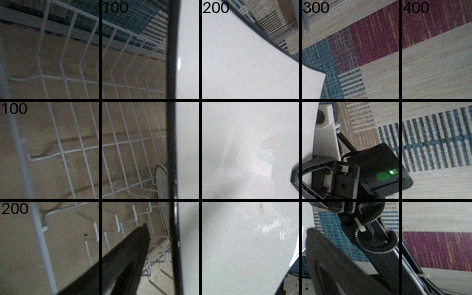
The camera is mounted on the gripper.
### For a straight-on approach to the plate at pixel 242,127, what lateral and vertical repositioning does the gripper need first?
right: 0.5 in; up: 1.9 in

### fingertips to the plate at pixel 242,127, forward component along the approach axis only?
1.5 in

